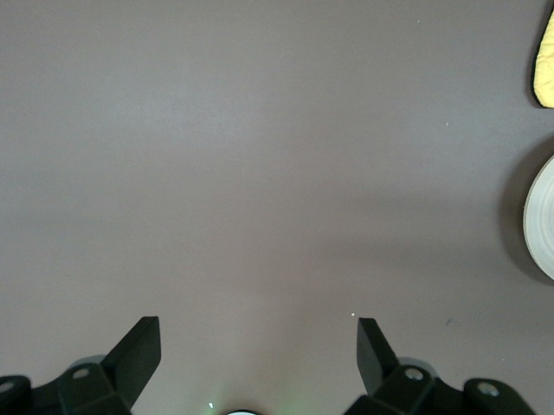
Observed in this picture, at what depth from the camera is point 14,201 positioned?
65.0 centimetres

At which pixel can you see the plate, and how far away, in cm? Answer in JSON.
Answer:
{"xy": [541, 217], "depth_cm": 58.7}

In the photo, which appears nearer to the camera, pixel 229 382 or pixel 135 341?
pixel 135 341

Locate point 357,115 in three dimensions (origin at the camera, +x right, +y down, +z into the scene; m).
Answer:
(0.137, -0.170, 0.593)

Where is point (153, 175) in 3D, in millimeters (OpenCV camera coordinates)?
(-237, -66, 628)

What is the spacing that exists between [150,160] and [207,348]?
39.5 cm

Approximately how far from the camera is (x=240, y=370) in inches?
27.29

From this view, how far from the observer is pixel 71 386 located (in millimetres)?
99

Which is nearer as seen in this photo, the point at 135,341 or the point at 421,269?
the point at 135,341

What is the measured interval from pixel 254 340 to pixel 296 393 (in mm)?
148

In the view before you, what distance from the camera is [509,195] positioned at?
607mm

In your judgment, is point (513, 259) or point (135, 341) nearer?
point (135, 341)

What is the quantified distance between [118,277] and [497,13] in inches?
32.91

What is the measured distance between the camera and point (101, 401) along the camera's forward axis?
0.283 feet

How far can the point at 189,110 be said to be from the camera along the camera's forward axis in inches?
23.78

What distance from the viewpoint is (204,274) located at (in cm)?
65.9

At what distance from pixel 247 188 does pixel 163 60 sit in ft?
0.888

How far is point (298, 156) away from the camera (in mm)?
609
